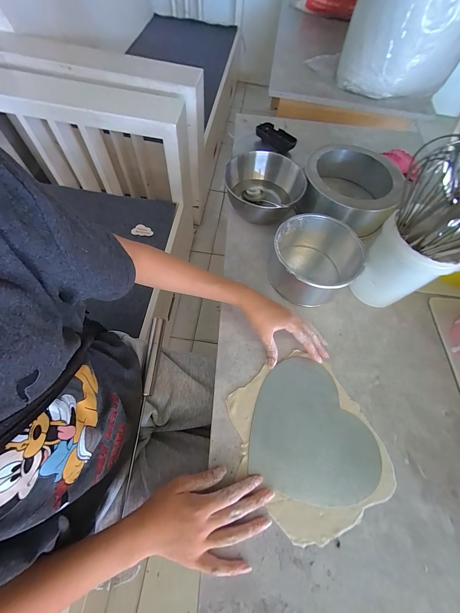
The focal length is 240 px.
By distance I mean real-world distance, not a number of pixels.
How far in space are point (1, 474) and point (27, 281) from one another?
13.7cm

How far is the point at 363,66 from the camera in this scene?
758mm

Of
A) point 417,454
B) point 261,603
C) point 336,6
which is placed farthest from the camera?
point 336,6

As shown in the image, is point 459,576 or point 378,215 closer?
point 459,576

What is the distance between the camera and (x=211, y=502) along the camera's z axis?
0.911 feet

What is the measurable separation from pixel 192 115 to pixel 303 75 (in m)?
0.513

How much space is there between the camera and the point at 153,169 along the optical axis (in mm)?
998

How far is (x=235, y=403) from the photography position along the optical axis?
13.72 inches

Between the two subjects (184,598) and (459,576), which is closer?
(459,576)

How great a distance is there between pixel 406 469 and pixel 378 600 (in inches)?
5.62

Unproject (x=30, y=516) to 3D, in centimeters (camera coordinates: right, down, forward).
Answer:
(-15.7, 16.6, 18.8)

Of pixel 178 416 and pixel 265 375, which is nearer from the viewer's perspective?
pixel 265 375

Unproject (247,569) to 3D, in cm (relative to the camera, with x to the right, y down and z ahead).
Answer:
(2.0, 29.7, 26.8)

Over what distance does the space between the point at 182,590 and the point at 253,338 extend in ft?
2.294

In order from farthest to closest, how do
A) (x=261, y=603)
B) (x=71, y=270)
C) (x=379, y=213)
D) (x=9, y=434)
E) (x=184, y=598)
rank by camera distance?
1. (x=184, y=598)
2. (x=379, y=213)
3. (x=261, y=603)
4. (x=71, y=270)
5. (x=9, y=434)

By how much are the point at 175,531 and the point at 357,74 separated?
122.1 cm

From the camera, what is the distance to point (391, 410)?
0.358 metres

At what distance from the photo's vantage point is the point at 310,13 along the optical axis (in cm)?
117.8

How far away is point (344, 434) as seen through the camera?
1.109ft

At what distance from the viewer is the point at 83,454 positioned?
24.8 centimetres

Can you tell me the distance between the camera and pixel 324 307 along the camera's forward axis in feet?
1.404

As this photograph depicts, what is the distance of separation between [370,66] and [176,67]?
604 millimetres

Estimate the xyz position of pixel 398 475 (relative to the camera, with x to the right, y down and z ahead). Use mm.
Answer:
(229, 229, 324)
